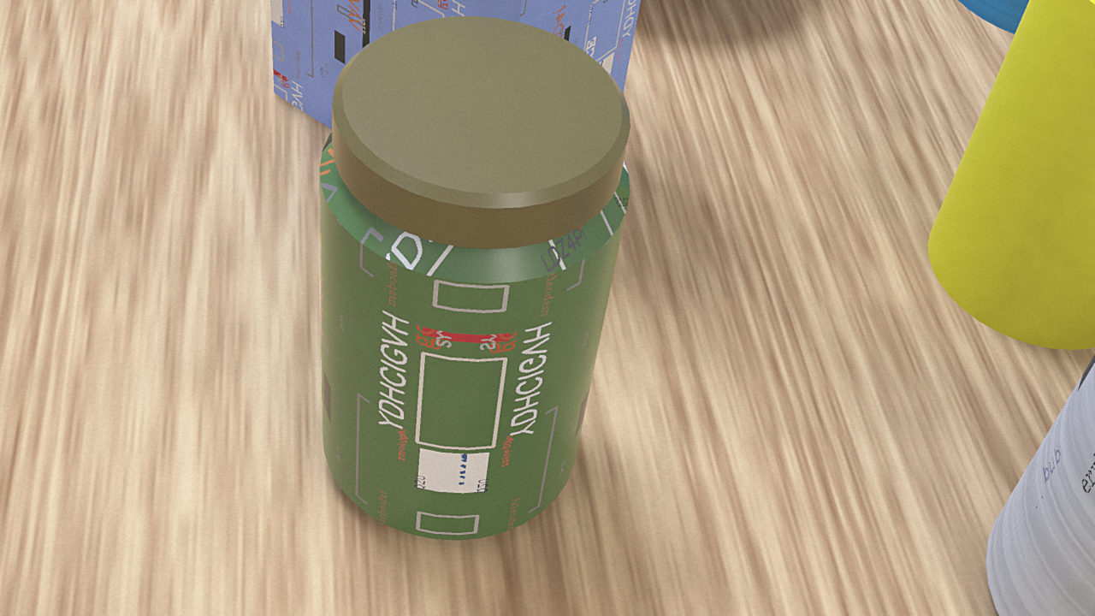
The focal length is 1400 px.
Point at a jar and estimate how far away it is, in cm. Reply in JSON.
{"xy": [465, 269], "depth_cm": 28.0}
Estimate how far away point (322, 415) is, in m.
0.354
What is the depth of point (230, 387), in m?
0.379
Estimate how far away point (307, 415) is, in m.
0.376
